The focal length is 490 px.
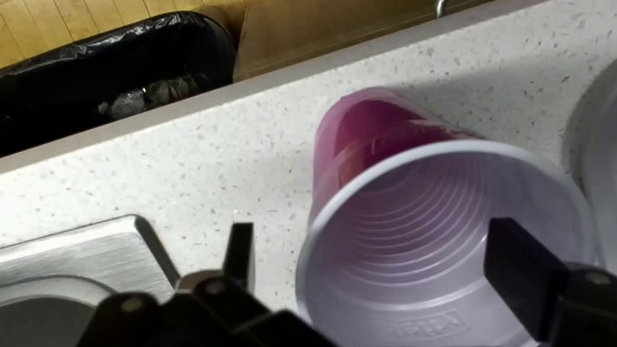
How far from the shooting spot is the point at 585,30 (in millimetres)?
248

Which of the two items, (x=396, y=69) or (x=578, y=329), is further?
(x=396, y=69)

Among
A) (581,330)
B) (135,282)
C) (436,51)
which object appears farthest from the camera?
(135,282)

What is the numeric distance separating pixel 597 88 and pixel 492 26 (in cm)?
6.7

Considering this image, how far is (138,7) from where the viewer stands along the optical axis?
1033mm

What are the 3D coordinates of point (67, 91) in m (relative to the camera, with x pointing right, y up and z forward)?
(-0.310, 0.105, 0.620)

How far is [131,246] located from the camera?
270mm

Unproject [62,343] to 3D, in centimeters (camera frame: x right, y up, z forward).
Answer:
(-23.8, -16.4, 45.7)

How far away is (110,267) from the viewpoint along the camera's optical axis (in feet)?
0.900

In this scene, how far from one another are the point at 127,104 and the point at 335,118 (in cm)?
50.1

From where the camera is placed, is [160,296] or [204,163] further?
[160,296]

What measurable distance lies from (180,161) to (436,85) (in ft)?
0.449

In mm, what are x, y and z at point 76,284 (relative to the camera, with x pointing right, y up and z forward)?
(-138, -66, 283)

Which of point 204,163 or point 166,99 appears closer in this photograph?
point 204,163

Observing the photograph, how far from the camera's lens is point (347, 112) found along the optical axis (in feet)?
0.738

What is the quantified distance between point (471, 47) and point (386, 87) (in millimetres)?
44

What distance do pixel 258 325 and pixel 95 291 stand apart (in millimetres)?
227

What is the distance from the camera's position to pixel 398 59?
0.245 meters

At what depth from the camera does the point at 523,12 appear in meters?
0.241

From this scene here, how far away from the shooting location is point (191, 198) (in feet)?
0.870

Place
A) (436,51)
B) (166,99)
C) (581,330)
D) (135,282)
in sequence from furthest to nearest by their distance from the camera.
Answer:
(166,99) → (135,282) → (436,51) → (581,330)

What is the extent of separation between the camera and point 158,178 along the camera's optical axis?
0.259m

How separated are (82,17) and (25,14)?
0.121 metres
